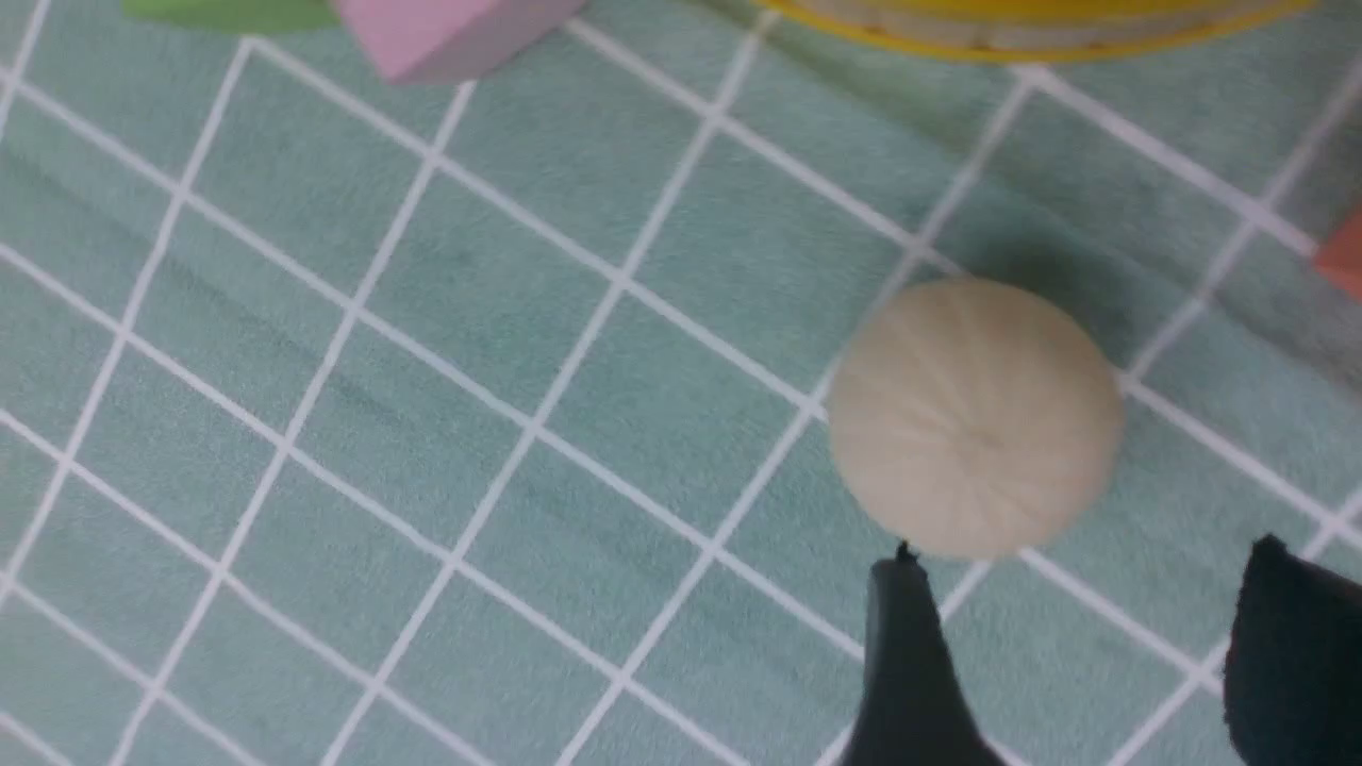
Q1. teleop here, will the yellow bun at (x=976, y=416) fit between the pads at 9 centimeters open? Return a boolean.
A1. true

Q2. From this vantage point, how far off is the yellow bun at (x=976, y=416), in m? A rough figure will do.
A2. ~0.16 meters

